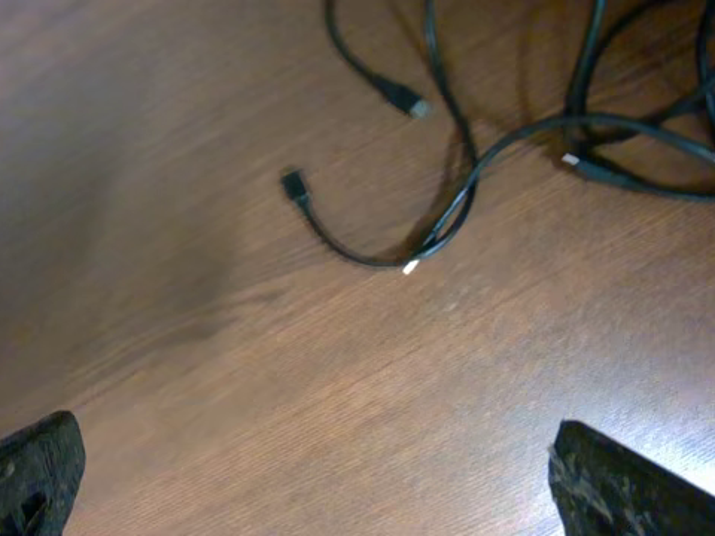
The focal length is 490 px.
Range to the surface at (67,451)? 8.6 centimetres
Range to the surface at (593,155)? 33.6 centimetres
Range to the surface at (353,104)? 35.9 centimetres
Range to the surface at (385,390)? 31.0 centimetres
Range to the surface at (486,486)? 29.3 centimetres
